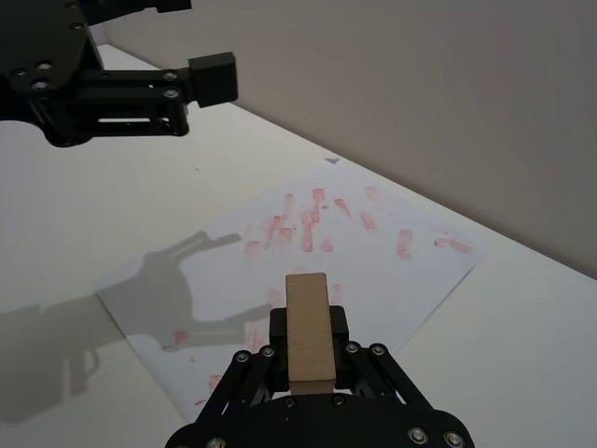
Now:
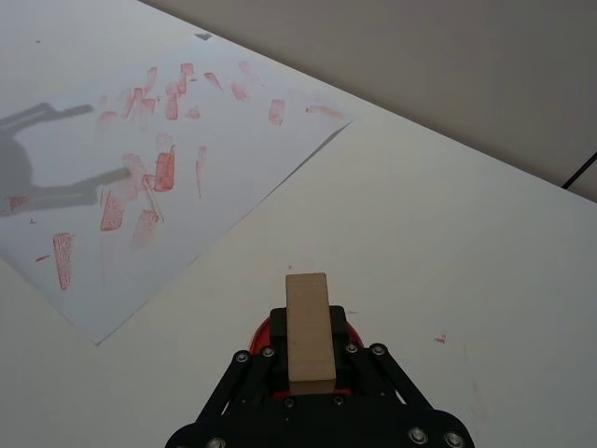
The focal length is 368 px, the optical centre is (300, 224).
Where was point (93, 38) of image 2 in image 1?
[239, 164]
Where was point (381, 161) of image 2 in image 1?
[520, 310]
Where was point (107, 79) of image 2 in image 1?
[251, 207]
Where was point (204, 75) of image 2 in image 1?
[335, 201]
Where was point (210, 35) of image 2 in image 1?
[338, 159]
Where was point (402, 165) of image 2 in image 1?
[544, 315]
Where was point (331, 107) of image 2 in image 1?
[460, 240]
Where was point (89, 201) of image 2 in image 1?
[238, 340]
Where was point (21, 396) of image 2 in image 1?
out of view
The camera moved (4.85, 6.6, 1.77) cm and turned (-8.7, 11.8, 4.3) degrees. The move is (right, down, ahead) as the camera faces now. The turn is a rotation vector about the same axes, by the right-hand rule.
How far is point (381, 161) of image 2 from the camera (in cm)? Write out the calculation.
Same point in image 1: (520, 310)
Lens distortion: small
With the camera's turn undone = (520, 310) rotated by (8.7, -11.8, -4.3) degrees = (427, 235)
Parallax in y = 235 - 161 = 74 px
Pixels from centre = 235 - 224 = 11 px
Depth = (focal length * move down - pixels from centre * move ahead) / parallax = (368 * 6.6 - 11 * 1.77) / 74 = (2428.8 - 19.47) / 74 = 2409.33 / 74 = 32.6 cm
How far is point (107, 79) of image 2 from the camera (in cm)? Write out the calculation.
Same point in image 1: (251, 207)
Lens distortion: small
With the camera's turn undone = (251, 207) rotated by (8.7, -11.8, -4.3) degrees = (165, 155)
Parallax in y = 155 - 79 = 76 px
Pixels from centre = 155 - 224 = -69 px
Depth = (focal length * move down - pixels from centre * move ahead) / parallax = (368 * 6.6 - (-69) * 1.77) / 76 = (2428.8 - (-122.13)) / 76 = 2550.93 / 76 = 33.6 cm
